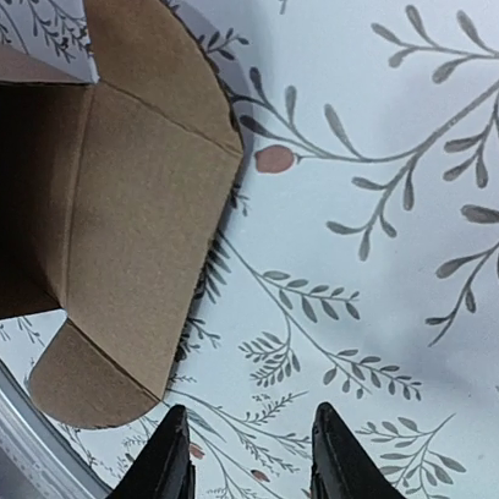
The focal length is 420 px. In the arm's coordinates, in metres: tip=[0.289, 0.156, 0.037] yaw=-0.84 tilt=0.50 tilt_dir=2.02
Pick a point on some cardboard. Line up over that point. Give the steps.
Cardboard: pixel (18, 188)
Spot straight below the gripper: (295, 358)
Error right in the image ≈ -0.123 m
Error up in the image ≈ 0.041 m
Image right, in the arm's axes = (cos(yaw), sin(yaw)) = (cos(-0.84), sin(-0.84)) = (0.667, -0.745)
Image up, in the arm's axes = (-sin(yaw), cos(yaw)) = (0.745, 0.667)
Move = error right × image right + error up × image up = -0.123 × (0.667, -0.745) + 0.041 × (0.745, 0.667) = (-0.051, 0.119) m
Goal = tip + move = (0.289, 0.156) + (-0.051, 0.119) = (0.238, 0.275) m
Length of the move = √((-0.051)² + 0.119²) = 0.129 m
Lined up before moving (within 0.02 m)? 0.129 ≥ 0.02, so no
